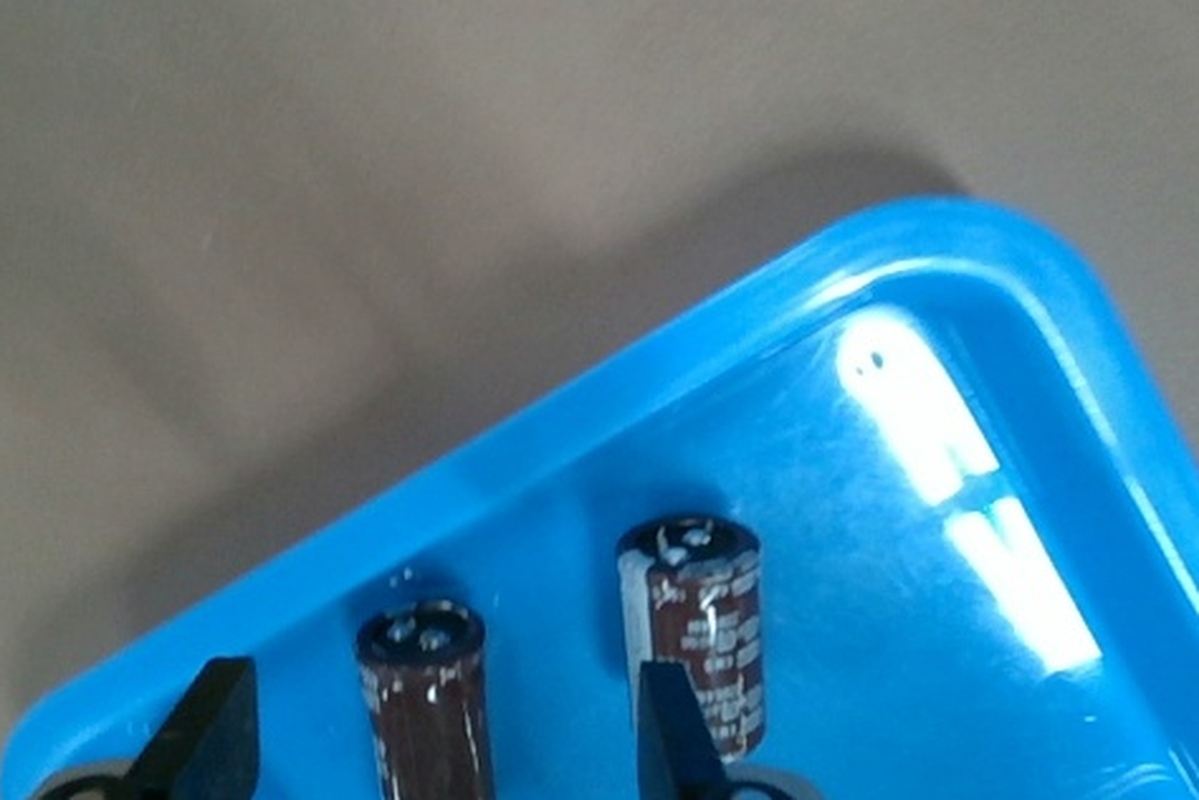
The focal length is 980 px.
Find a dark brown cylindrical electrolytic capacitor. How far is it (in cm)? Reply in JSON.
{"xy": [423, 654], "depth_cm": 20.8}
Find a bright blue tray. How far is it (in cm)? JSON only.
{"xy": [1023, 634], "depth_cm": 22.1}
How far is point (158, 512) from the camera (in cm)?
23.5
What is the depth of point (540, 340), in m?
0.215
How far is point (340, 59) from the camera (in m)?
0.203
